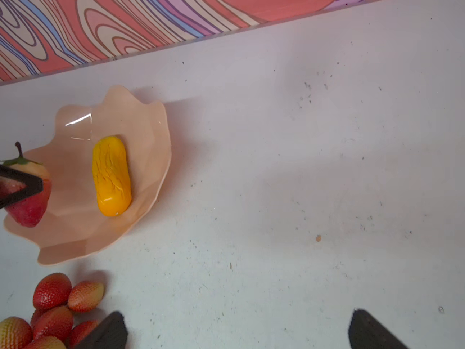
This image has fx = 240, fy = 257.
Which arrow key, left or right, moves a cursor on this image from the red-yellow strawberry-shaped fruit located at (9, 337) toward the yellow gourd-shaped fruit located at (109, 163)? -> Right.
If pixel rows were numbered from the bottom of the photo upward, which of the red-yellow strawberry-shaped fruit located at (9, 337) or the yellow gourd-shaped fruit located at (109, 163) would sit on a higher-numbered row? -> The yellow gourd-shaped fruit.
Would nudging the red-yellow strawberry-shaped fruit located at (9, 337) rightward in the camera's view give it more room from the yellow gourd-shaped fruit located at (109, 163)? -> No.
